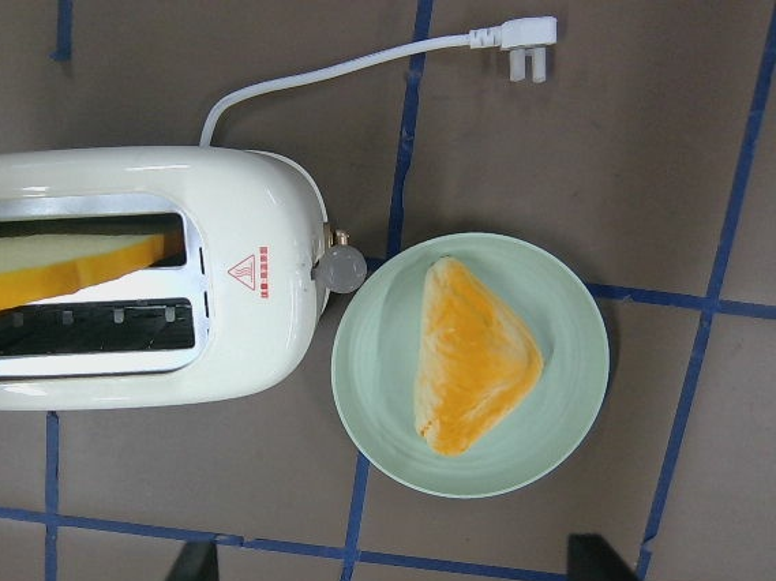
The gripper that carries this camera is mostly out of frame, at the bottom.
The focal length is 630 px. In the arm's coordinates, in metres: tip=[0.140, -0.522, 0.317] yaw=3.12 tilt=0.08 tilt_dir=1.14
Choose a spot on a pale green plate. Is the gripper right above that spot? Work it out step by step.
Pale green plate: at (374, 362)
Where the gripper would land: (372, 338)
Gap right in the image ≈ 0.000 m
Gap up in the image ≈ -0.018 m
Image right, in the arm's axes = (cos(yaw), sin(yaw)) = (cos(3.12), sin(3.12)) = (-1.000, 0.022)
Image up, in the arm's axes = (-sin(yaw), cos(yaw)) = (-0.022, -1.000)
Move = gap right × image right + gap up × image up = 0.000 × (-1.000, 0.022) + (-0.018) × (-0.022, -1.000) = (0.000, 0.018) m
Goal = tip + move = (0.140, -0.522) + (0.000, 0.018) = (0.140, -0.504) m
Length of the move = √(0.000² + 0.018²) = 0.018 m
Lined up (within 0.02 m)? 0.018 < 0.02, so yes
